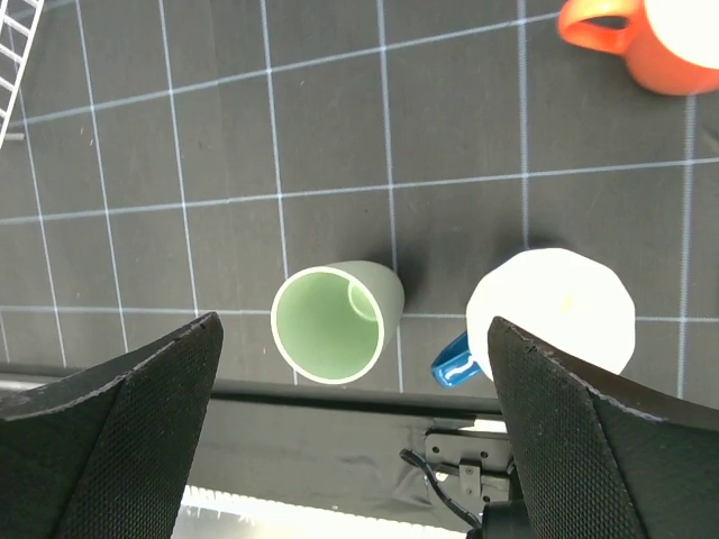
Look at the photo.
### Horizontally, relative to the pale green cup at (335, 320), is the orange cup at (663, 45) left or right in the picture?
Right.

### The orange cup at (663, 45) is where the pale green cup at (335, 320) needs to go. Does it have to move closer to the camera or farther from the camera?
Closer.

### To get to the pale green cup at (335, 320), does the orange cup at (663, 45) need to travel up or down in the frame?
Down.

